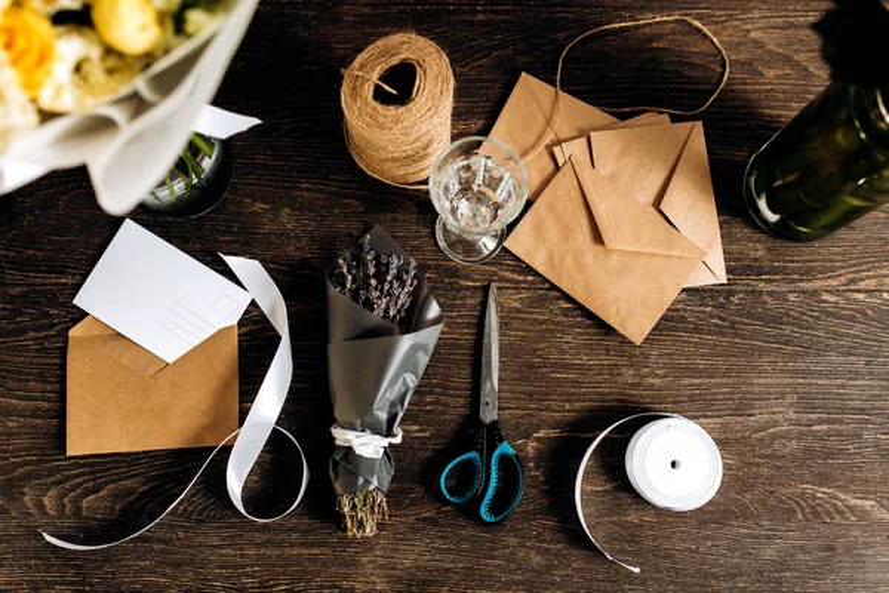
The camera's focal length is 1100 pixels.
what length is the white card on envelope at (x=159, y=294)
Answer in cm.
13.6
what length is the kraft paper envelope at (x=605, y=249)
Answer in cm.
14.8
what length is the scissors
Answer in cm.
20.7
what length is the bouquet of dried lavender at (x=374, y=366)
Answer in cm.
25.9
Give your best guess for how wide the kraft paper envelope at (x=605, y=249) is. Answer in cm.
10.0
